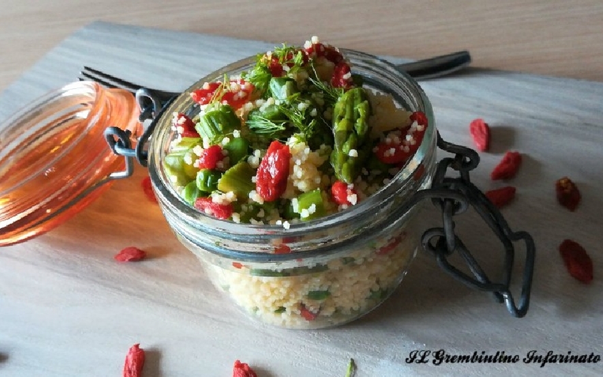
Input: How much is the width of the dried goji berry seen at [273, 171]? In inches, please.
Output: 0.4 inches.
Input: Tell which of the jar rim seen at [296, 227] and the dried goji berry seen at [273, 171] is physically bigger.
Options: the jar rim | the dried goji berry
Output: the jar rim
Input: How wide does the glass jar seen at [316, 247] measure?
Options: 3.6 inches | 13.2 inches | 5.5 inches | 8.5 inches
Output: 3.6 inches
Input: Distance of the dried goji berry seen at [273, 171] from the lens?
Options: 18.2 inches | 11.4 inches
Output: 11.4 inches
